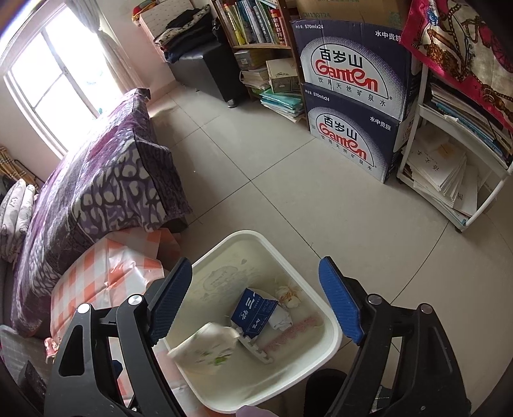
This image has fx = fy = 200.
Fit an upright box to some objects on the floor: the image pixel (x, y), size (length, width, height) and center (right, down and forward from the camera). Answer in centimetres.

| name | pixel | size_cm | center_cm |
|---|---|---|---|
| blue water bottle box | [255, 308] | [11.5, 7.5, 9.2] | [-0.4, 25.1, 42.7] |

